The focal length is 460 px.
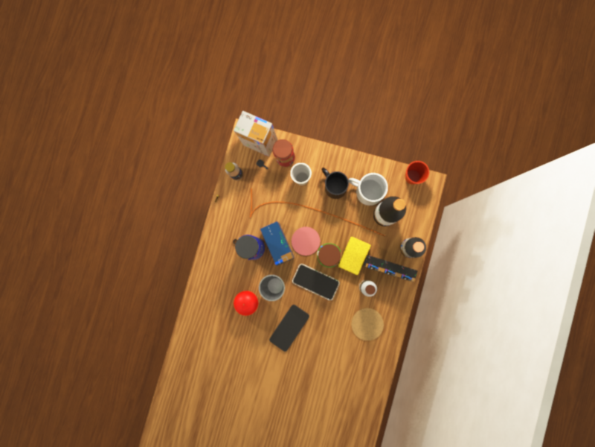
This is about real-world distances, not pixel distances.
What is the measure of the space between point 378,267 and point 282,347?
1.353ft

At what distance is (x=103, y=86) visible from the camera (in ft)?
7.56

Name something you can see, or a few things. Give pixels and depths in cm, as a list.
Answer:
- box (277, 243): 146.9 cm
- sponge (354, 255): 149.2 cm
- phone (315, 281): 151.6 cm

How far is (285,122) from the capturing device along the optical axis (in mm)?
2240

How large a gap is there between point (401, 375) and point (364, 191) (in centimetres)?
100.8

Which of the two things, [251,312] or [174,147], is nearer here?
[251,312]

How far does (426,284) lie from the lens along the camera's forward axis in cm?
209.8

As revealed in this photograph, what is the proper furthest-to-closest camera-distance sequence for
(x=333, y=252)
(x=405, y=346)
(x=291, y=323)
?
(x=405, y=346)
(x=291, y=323)
(x=333, y=252)

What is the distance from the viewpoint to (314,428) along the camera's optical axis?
1488 millimetres

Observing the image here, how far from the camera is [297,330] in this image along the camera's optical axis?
1.51m

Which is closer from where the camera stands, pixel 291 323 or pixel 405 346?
pixel 291 323

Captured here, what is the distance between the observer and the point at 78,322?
2.22 m

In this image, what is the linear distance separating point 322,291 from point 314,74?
47.47 inches

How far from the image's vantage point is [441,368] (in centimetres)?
156.2

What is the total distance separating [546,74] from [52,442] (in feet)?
9.63

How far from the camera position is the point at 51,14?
2348mm

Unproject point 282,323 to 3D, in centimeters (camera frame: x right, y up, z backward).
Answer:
(-4.8, -33.0, -151.1)

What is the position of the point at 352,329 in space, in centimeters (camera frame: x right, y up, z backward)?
(18.2, -34.7, -150.2)
